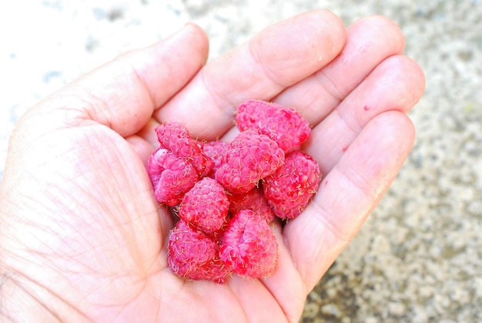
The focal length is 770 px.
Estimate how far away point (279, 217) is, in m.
0.26
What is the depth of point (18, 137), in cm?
24.6
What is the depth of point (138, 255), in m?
0.23
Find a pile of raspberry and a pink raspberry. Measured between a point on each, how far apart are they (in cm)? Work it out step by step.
Pile of raspberry: pixel (233, 190), depth ≈ 24.8 cm
Pink raspberry: pixel (274, 123), depth ≈ 25.5 cm
Difference across the image ≈ 2.6 cm
Depth difference = 25.5 − 24.8 = 0.7 cm
Straight-line distance = √(difference across the image² + depth difference²) = √(2.6² + 0.7²) = 2.7 cm
